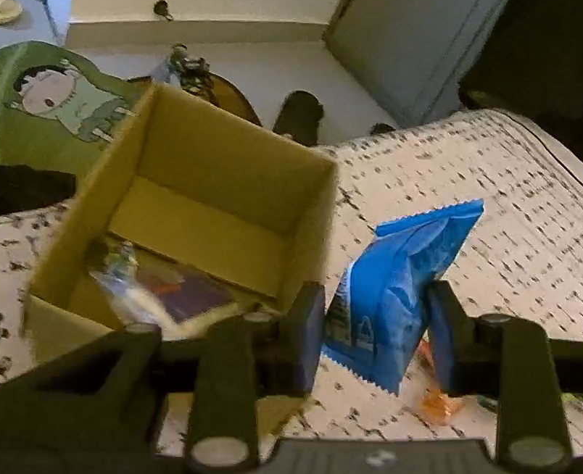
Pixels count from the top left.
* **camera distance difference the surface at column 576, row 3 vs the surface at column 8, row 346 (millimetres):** 379
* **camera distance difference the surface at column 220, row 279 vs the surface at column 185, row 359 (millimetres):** 310
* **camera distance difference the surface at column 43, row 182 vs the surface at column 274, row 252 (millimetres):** 475
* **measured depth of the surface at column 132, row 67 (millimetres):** 1294
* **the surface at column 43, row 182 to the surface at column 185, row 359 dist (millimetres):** 937
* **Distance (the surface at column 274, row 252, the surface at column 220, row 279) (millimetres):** 57
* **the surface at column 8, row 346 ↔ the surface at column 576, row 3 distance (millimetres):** 845
